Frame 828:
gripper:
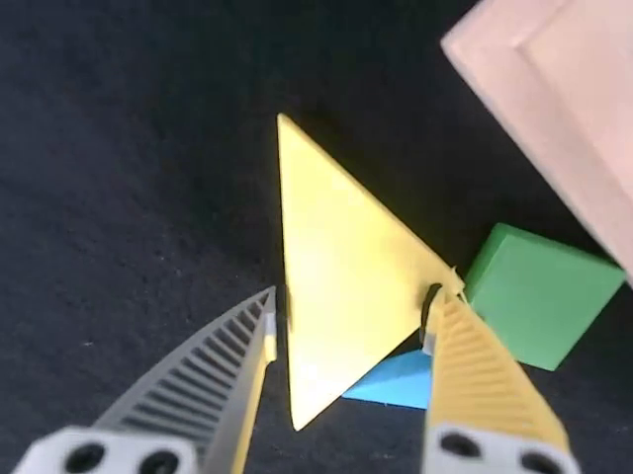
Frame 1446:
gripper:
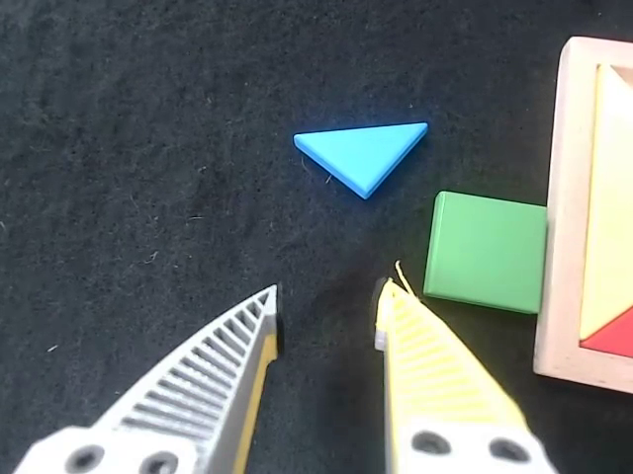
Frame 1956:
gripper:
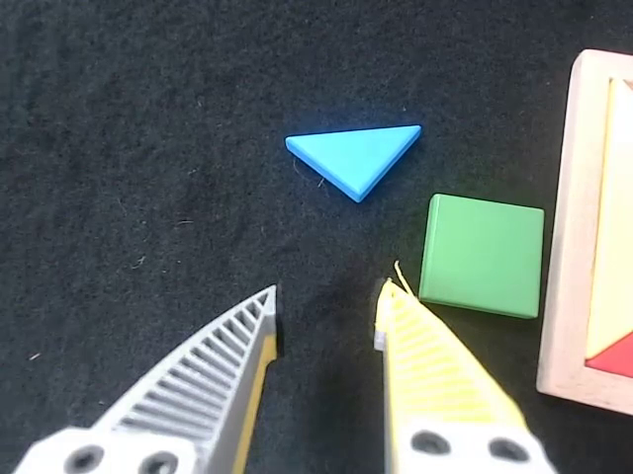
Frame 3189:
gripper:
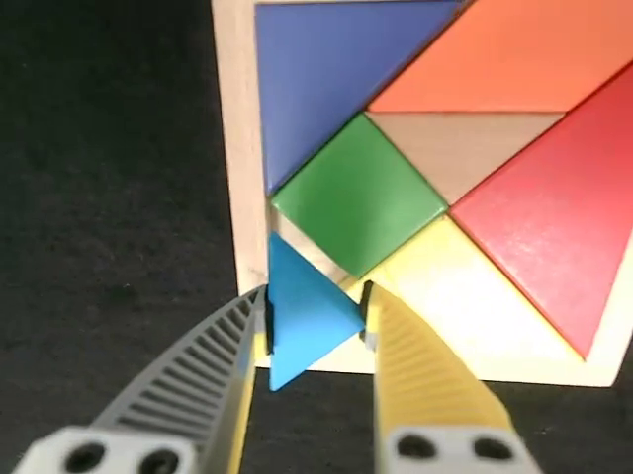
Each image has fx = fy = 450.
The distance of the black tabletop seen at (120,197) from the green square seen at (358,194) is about 7.4 centimetres.
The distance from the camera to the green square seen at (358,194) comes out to 12.5 centimetres.
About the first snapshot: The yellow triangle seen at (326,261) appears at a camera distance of 11.4 centimetres.
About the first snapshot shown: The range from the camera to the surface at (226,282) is 11.8 centimetres.
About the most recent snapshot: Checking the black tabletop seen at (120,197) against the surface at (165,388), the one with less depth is the surface at (165,388).
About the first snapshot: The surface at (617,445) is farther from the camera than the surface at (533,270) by 3.8 centimetres.
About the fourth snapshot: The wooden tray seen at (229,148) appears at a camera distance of 12.4 centimetres.
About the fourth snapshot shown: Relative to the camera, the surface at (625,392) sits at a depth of 15.2 centimetres.
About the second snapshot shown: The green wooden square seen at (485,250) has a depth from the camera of 14.5 centimetres.
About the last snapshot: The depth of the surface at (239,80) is 11.6 centimetres.
